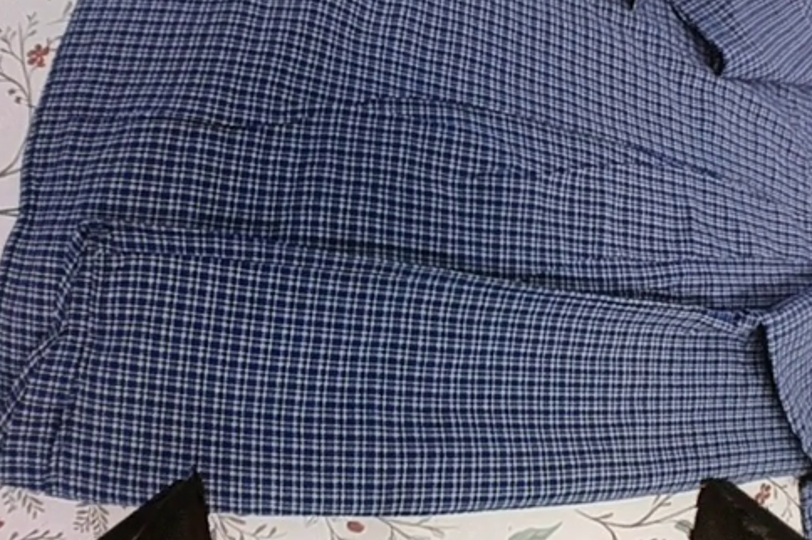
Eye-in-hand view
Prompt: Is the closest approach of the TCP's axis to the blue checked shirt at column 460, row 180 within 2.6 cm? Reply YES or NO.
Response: YES.

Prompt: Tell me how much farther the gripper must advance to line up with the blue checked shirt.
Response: 20.5 cm.

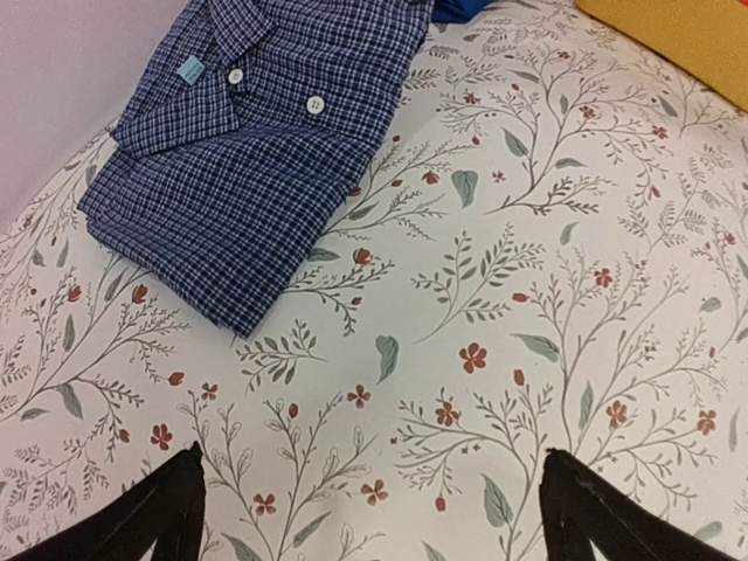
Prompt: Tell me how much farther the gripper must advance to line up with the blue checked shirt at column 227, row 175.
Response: 20.5 cm.

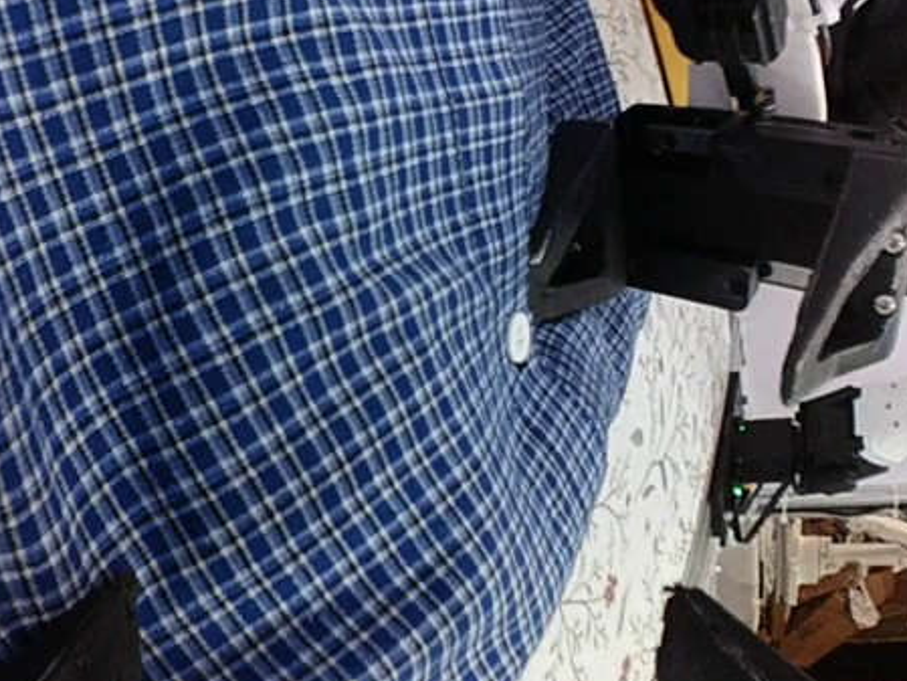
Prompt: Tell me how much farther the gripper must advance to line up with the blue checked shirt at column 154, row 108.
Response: 3.8 cm.

